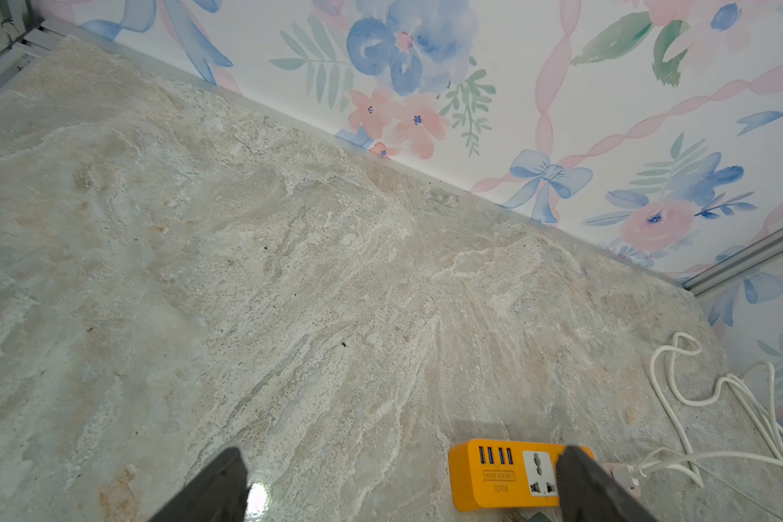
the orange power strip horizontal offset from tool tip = Right: 8.7 centimeters.
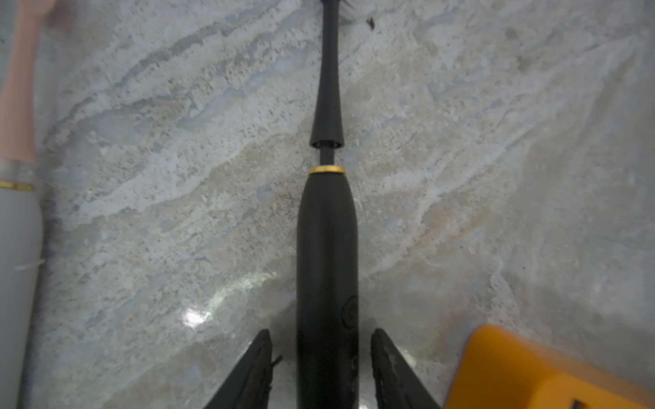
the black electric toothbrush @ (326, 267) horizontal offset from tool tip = Right: 0.1 centimeters.
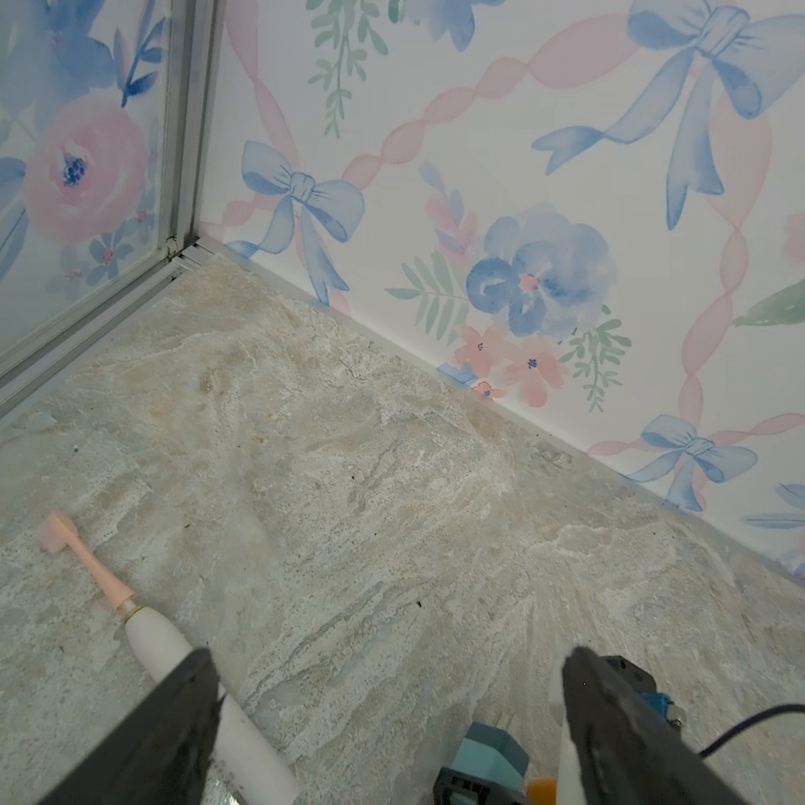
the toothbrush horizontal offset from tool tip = Left: 7.8 centimeters.
